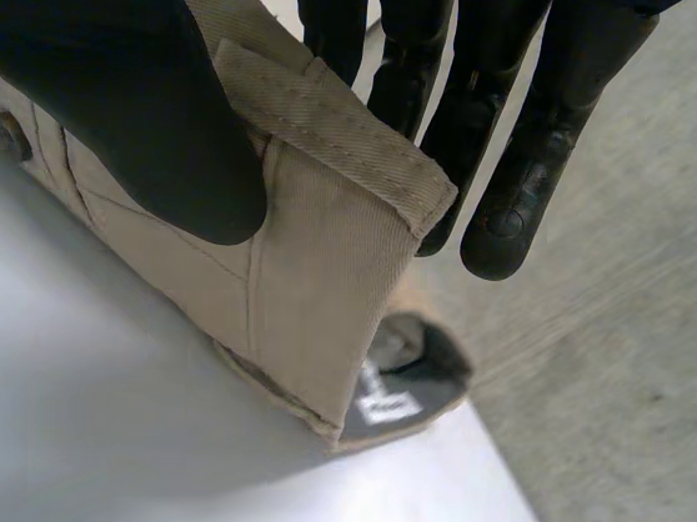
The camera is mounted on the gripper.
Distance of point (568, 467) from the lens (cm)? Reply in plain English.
The distance between the lens and point (568, 467) is 46.1 centimeters.
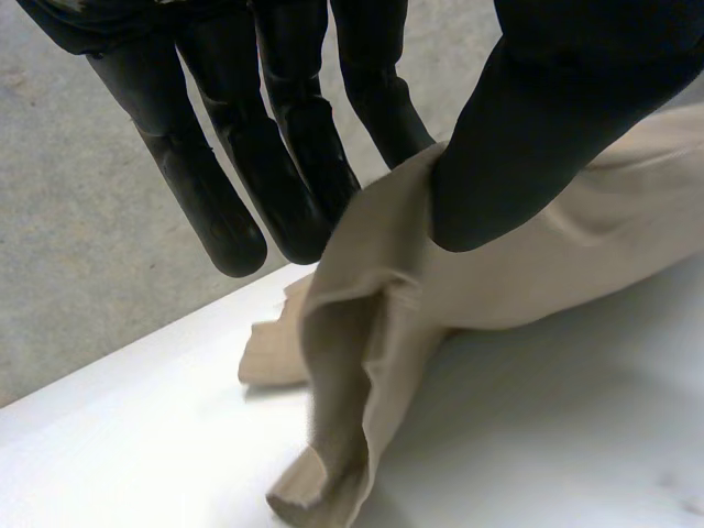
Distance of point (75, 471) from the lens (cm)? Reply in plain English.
The distance between the lens and point (75, 471) is 41.1 centimeters.
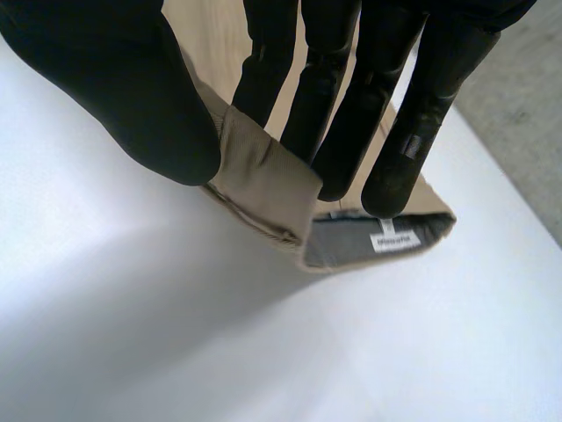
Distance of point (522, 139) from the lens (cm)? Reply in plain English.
The distance between the lens and point (522, 139) is 60.1 centimeters.
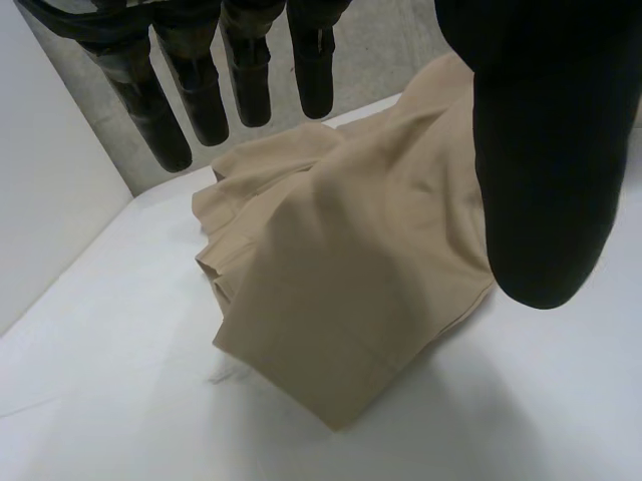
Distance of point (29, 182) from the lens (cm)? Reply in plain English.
The distance between the lens and point (29, 182) is 49.1 centimeters.
